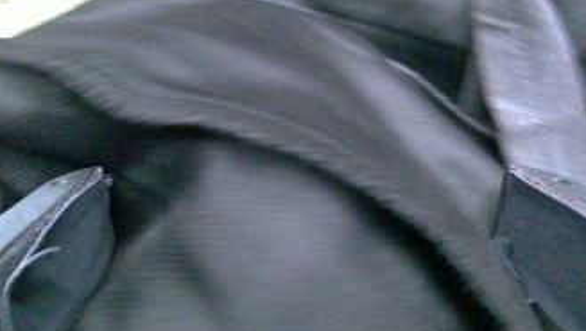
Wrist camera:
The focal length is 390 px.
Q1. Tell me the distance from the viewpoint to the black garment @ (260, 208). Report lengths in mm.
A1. Close to 89 millimeters.

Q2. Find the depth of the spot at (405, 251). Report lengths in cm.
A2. That's 9.0 centimeters.

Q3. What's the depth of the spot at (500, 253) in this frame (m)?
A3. About 0.086 meters.

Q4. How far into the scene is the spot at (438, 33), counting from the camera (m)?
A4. Its depth is about 0.171 meters.

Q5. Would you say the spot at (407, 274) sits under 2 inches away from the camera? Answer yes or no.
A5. no

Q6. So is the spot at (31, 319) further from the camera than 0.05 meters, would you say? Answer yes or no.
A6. yes

